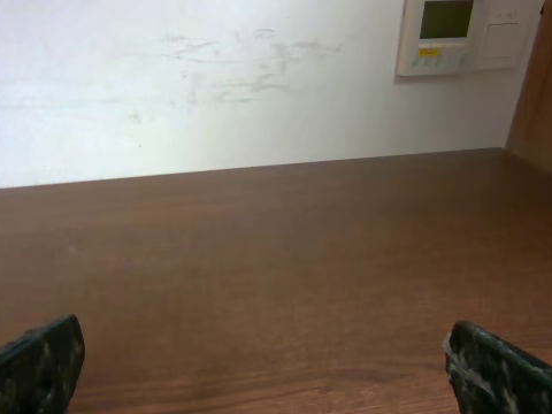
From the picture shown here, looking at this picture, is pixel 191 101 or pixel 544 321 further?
pixel 191 101

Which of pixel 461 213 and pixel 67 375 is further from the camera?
pixel 461 213

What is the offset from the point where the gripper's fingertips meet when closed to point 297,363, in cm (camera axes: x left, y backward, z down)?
(-1.9, -19.7, 8.8)

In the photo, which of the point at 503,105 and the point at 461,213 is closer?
the point at 461,213

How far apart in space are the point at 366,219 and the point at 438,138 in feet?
0.970

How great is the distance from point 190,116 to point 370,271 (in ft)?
1.184

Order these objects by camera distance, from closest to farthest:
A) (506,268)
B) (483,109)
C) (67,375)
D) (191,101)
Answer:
(67,375)
(506,268)
(191,101)
(483,109)

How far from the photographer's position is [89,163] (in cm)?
57.8

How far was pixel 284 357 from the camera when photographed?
0.299 metres

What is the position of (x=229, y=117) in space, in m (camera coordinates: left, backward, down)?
(0.074, -0.587, -0.141)

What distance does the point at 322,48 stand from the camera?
1.856 feet

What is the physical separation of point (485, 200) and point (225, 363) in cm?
42.9

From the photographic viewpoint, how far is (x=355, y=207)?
51.2 cm

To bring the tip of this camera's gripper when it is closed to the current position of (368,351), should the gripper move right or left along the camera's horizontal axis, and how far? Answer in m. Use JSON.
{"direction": "right", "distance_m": 0.077}

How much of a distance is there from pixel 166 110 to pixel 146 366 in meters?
0.391

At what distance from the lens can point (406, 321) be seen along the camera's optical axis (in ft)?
1.085

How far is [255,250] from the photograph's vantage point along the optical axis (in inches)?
16.77

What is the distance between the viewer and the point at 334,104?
0.610m

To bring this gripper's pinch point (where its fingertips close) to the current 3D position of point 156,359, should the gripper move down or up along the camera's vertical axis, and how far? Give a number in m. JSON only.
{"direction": "down", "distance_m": 0.087}

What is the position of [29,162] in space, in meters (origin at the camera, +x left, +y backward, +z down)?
(0.378, -0.560, -0.068)

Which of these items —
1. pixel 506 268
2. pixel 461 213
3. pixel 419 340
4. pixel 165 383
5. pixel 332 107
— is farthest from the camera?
pixel 332 107

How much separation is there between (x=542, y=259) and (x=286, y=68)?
415 millimetres

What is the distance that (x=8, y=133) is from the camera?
536mm

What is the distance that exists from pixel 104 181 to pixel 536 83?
29.19 inches

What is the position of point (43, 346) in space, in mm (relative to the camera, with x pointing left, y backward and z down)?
(49, -77, 29)

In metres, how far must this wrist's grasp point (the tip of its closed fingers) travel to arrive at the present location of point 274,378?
0.209

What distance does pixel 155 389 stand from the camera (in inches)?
10.74
